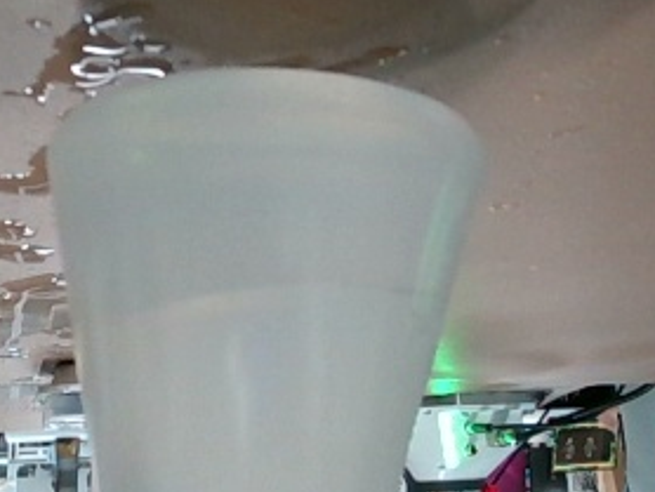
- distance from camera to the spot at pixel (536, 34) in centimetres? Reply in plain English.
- 15.7 centimeters.
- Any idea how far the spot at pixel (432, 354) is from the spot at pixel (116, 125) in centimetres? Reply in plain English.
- It's about 5.6 centimeters.
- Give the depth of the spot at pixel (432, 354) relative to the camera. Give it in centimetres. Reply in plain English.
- 13.6 centimeters.
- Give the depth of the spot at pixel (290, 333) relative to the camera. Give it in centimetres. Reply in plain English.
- Maybe 11.7 centimeters.
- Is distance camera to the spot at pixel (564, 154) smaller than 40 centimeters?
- Yes
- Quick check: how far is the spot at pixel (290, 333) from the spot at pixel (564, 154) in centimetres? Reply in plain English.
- Around 13.1 centimeters, point to point.
